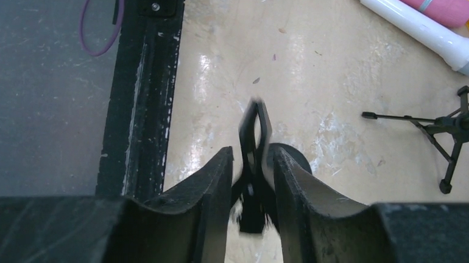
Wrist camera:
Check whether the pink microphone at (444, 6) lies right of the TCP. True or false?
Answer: true
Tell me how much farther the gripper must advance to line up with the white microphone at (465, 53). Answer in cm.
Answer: It's 24.9 centimetres.
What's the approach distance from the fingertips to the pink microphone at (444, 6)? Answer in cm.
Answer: The pink microphone at (444, 6): 31.4 centimetres.
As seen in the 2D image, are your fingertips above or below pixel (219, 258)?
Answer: The fingertips appear above pixel (219, 258) in the 2D image.
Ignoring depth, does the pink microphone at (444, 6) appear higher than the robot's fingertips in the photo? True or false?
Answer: True.
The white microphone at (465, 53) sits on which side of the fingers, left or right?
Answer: The answer is right.
